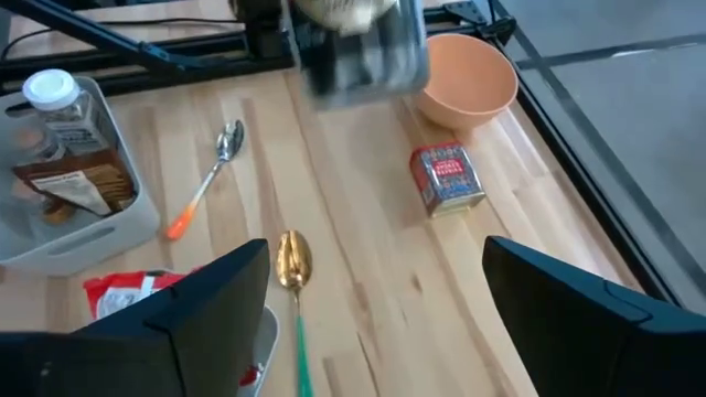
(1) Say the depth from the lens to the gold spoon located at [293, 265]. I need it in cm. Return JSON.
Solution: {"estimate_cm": 39.2}
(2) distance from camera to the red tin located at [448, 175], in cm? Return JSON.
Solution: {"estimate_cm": 43.9}
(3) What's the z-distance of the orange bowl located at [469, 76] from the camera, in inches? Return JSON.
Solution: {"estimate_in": 21.4}
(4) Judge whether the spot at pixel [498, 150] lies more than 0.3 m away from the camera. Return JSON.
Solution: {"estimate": true}
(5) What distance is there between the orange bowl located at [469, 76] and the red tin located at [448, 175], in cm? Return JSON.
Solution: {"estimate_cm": 19.6}
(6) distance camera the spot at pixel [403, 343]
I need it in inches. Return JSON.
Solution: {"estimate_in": 15.3}
